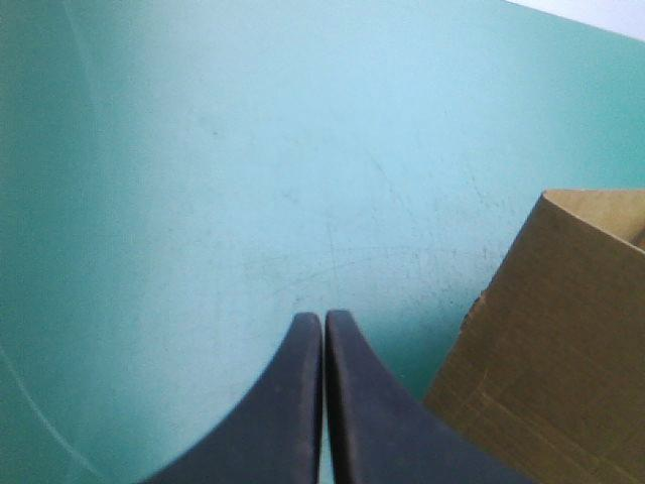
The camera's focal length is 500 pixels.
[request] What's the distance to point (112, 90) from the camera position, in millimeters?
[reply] 375 mm or so.
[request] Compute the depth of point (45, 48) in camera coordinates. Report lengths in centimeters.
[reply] I'd estimate 36.9 cm.
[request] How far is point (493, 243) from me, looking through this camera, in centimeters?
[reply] Its depth is about 45.5 cm.
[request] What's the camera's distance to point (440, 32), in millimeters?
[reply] Depth: 550 mm.
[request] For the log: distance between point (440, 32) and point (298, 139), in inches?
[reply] Around 9.5 in, point to point.
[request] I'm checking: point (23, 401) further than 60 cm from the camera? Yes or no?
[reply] No
